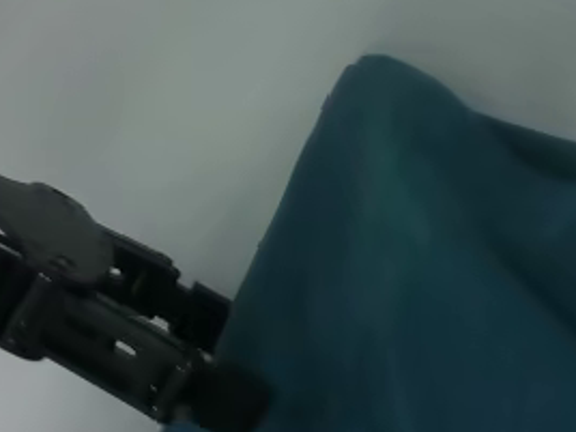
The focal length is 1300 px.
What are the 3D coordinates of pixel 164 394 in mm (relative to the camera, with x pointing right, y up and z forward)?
(-33, -48, 353)

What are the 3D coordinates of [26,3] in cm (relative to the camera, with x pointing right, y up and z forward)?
(-11.0, 9.0, 55.7)

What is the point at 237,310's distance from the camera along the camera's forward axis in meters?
0.428

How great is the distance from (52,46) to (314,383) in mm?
209

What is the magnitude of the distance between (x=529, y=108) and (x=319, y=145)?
0.235 feet

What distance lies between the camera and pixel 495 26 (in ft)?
1.482

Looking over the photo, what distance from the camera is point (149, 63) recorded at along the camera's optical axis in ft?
1.676

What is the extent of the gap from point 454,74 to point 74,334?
0.173 metres

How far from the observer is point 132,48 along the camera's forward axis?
519 millimetres

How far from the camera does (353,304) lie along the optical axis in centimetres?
40.8

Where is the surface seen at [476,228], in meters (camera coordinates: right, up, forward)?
(0.059, -0.004, 0.403)

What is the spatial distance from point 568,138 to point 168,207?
0.478 ft

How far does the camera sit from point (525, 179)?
0.410 m

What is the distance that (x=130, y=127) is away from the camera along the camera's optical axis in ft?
1.636

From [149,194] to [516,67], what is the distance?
0.462 feet

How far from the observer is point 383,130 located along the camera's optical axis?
42.5cm

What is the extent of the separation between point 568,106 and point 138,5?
0.629 ft

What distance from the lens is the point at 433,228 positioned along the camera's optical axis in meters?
0.404
